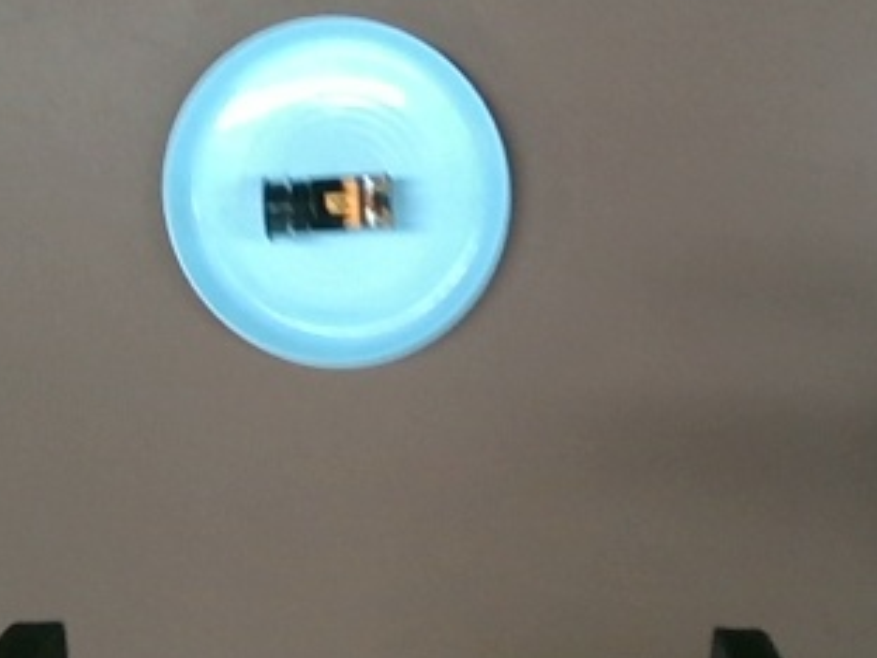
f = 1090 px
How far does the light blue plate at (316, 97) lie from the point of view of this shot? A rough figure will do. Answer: About 583 mm
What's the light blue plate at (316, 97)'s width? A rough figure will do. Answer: About 185 mm
